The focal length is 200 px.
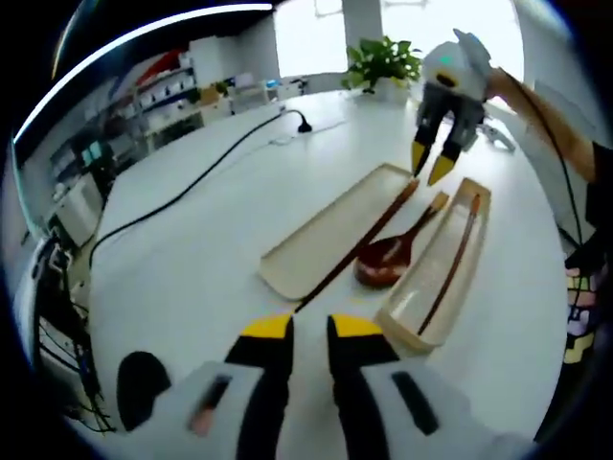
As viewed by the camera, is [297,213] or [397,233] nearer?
[397,233]

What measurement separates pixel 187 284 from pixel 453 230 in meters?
0.28

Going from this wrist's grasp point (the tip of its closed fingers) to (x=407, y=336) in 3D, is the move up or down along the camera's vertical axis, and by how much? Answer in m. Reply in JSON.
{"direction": "down", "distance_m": 0.021}

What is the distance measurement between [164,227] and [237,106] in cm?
262.0

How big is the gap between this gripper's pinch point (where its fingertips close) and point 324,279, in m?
0.04

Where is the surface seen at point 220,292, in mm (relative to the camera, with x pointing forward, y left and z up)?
(154, 79, -57)

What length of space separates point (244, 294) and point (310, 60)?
3.74 m

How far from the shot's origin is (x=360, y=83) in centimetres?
77.0

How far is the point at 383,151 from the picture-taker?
333 millimetres

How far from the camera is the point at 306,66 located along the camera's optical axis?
8.790 ft

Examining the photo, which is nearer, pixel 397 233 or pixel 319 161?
pixel 397 233

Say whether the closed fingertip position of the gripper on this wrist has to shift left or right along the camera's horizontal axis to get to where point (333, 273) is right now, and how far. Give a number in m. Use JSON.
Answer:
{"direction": "right", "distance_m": 0.020}

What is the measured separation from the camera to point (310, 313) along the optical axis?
0.453 feet

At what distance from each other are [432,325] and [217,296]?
17.5 centimetres

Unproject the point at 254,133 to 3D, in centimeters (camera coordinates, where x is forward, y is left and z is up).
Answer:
(48.5, 15.7, 25.1)

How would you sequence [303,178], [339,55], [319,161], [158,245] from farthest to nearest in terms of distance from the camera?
[339,55]
[319,161]
[303,178]
[158,245]

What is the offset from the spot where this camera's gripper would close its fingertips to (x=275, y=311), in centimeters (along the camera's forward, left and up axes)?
(1.6, 2.5, -1.4)

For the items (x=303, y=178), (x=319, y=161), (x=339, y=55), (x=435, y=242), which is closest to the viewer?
(x=435, y=242)

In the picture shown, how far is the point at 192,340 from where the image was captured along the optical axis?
120 mm

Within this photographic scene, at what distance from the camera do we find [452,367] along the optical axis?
3.51 inches

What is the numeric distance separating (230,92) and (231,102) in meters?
0.17

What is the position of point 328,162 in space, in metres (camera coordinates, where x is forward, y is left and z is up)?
(0.311, -0.025, 0.104)

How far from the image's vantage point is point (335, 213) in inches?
8.57

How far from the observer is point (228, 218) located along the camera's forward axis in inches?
8.90

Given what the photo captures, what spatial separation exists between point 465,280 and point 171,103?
491.7cm

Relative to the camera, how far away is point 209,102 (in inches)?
77.68

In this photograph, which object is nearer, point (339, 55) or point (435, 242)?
point (435, 242)
